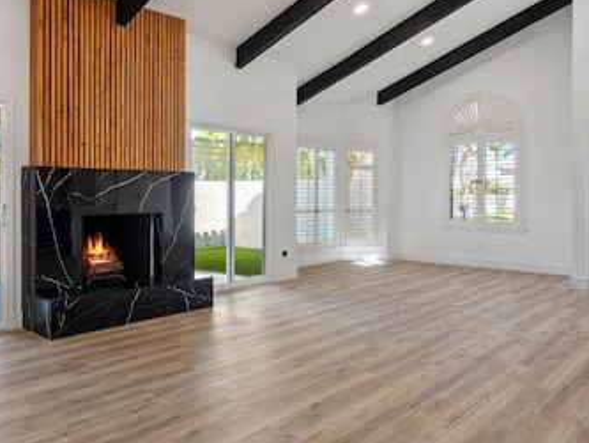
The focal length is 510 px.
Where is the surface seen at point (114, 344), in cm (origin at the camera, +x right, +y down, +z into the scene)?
(-154, 104, 422)

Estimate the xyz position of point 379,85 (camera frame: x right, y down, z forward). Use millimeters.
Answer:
(1474, -2448, 9301)

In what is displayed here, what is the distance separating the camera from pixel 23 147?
459 cm

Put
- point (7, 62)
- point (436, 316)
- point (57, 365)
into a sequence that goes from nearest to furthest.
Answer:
point (57, 365) → point (7, 62) → point (436, 316)

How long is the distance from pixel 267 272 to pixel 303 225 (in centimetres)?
186

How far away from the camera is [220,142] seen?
6622mm

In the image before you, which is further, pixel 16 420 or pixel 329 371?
pixel 329 371

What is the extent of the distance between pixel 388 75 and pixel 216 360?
6.56m

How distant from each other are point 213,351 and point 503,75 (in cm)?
710

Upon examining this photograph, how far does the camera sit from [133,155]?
535 cm

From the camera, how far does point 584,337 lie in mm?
4857

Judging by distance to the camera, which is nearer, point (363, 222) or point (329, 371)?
point (329, 371)

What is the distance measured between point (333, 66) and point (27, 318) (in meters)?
5.72

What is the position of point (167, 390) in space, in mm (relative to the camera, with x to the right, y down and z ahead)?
(-831, 1079, 3246)

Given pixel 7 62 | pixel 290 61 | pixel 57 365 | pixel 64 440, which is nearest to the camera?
pixel 64 440

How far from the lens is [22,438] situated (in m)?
2.53

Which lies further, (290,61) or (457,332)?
(290,61)

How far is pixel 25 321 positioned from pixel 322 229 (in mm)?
5697

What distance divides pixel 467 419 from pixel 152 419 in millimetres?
1758

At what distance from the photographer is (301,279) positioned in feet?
25.1

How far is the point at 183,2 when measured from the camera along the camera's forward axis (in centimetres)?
546

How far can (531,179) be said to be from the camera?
339 inches

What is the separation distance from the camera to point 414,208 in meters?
9.95
